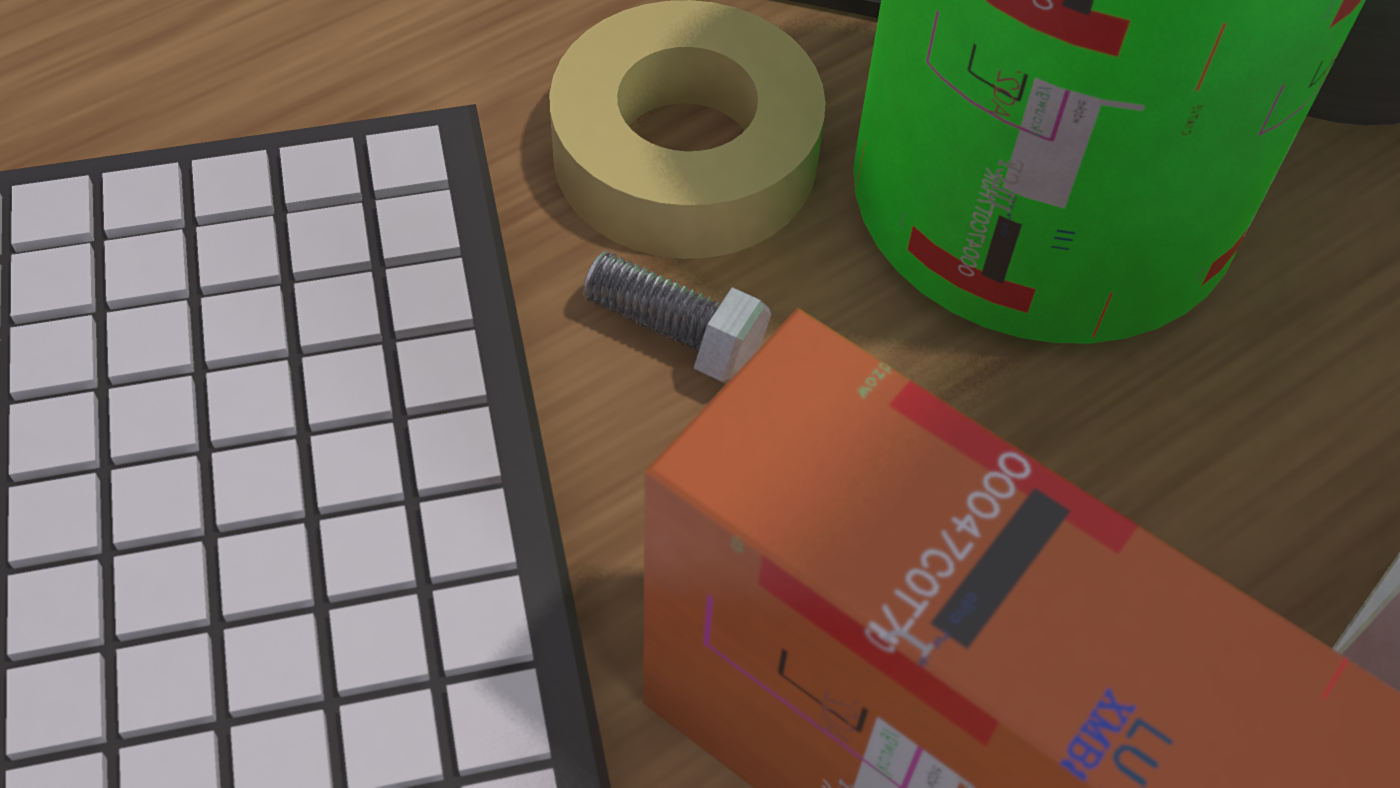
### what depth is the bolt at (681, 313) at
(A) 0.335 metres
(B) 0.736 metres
(A)

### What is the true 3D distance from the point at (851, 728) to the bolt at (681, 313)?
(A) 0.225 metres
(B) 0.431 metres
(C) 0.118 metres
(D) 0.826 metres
(C)

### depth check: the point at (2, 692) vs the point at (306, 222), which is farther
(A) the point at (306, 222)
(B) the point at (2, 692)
(A)

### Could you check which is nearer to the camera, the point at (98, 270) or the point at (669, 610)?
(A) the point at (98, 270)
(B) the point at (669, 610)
(B)

